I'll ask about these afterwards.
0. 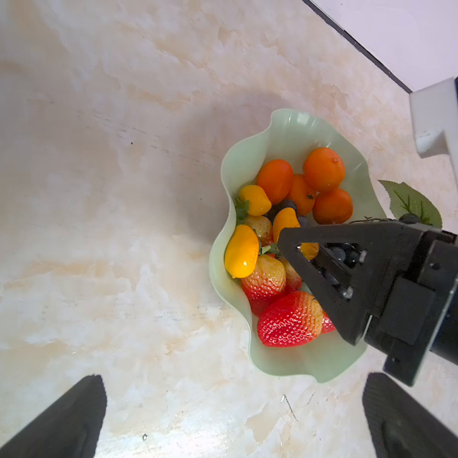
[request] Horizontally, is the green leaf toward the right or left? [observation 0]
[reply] Right
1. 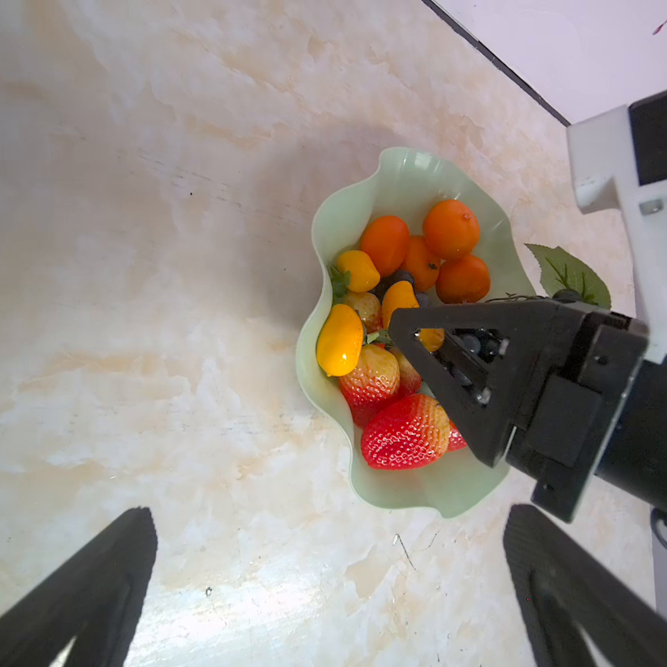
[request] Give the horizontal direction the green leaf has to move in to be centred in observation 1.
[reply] Left
